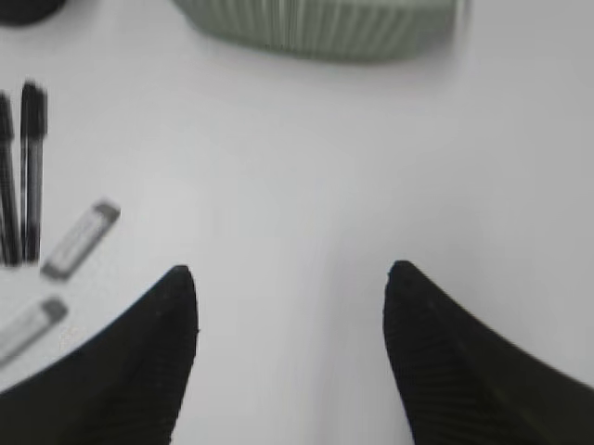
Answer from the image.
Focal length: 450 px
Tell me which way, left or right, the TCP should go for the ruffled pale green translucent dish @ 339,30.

Right

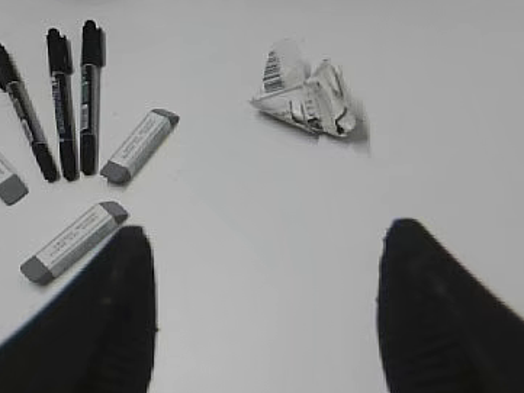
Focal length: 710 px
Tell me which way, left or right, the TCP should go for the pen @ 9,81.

Left

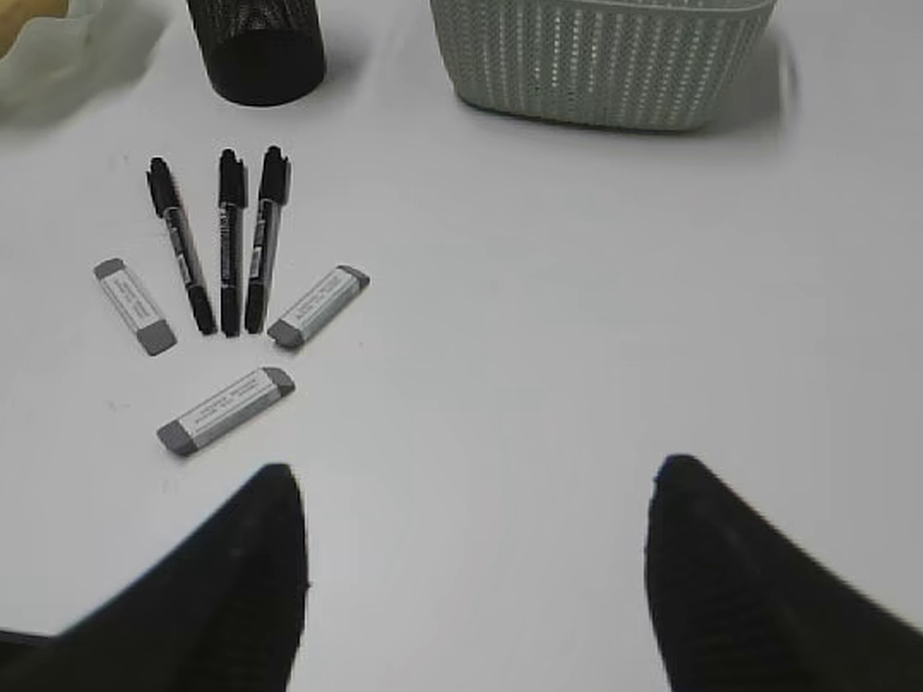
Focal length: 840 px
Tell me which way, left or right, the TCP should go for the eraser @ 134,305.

Left

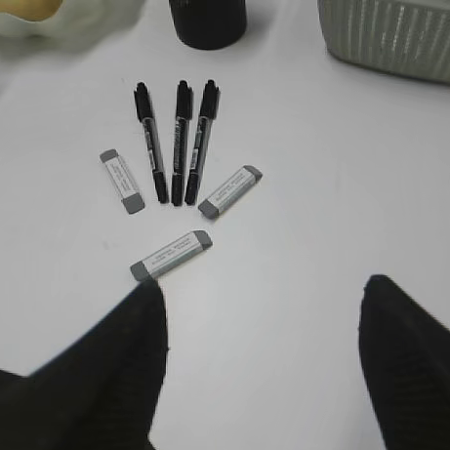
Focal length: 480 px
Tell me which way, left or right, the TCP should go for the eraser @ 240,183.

Left

